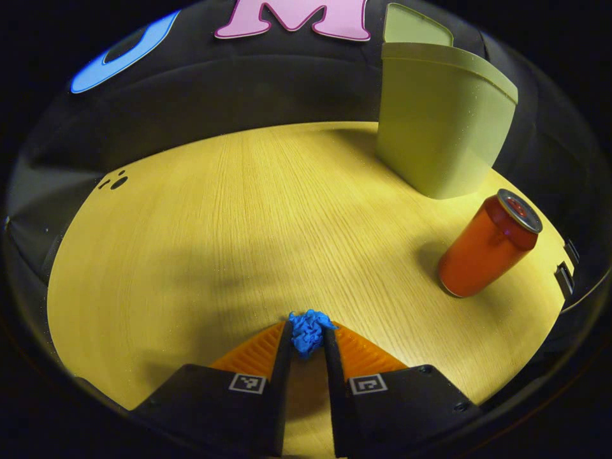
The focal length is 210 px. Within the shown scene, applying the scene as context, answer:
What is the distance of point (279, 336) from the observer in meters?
0.11

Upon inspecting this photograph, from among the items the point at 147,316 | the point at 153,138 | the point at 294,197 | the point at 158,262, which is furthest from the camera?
the point at 153,138

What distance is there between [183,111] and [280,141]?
0.821 feet

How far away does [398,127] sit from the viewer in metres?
0.28

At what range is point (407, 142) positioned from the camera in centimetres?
27.5

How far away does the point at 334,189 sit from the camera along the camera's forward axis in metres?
0.28

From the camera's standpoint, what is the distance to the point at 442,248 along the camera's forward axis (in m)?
0.21

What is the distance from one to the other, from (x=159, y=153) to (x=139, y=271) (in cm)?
40.5

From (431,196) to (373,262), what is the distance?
178 mm

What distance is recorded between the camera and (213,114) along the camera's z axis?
36.9cm

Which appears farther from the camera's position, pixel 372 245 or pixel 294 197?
pixel 294 197

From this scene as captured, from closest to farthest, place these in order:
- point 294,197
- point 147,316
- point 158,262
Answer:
point 147,316, point 158,262, point 294,197

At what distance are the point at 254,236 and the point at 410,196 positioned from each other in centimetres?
23.3

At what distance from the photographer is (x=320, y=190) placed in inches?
10.95

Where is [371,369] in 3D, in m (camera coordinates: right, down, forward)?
(0.031, 0.074, 0.071)

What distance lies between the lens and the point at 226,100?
0.35 metres

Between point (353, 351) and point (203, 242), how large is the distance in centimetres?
19.4

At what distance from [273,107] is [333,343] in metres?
0.52

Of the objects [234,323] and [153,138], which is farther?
[153,138]

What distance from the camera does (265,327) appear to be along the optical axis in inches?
5.81

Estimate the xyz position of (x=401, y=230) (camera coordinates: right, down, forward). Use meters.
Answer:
(0.115, 0.001, 0.229)

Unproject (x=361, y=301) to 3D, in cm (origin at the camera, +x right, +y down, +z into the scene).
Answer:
(5.0, 7.3, 16.7)
